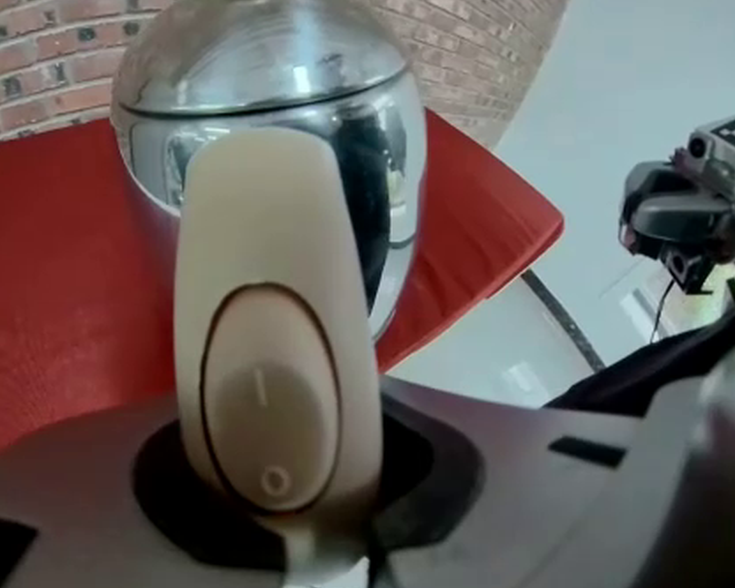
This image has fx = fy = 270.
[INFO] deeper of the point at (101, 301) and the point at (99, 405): the point at (101, 301)
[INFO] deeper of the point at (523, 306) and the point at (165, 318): the point at (523, 306)
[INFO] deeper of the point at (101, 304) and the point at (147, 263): the point at (147, 263)
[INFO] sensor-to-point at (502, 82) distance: 0.99 m
